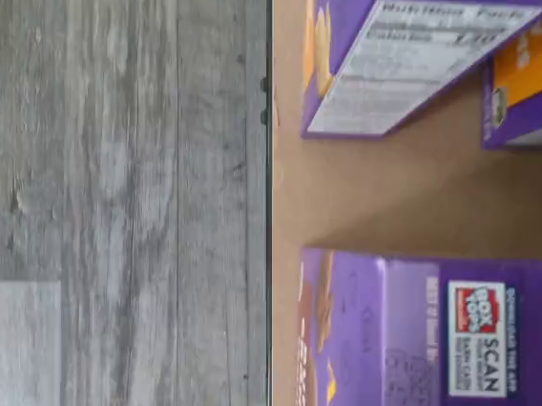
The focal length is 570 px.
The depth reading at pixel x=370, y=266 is 13.8cm.
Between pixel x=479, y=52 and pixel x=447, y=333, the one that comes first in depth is pixel x=447, y=333.
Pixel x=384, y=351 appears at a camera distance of 12.5cm.
